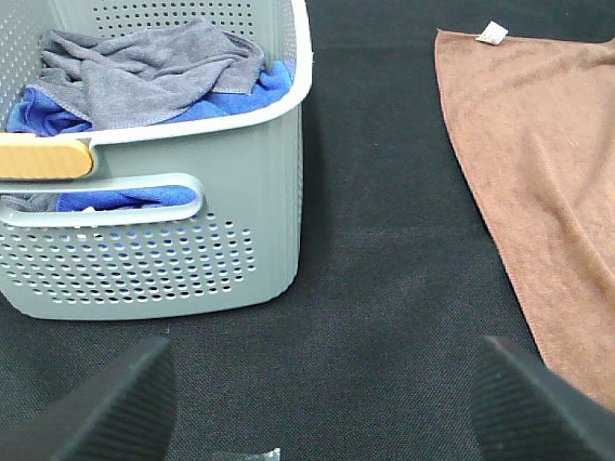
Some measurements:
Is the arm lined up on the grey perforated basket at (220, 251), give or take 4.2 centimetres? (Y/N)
N
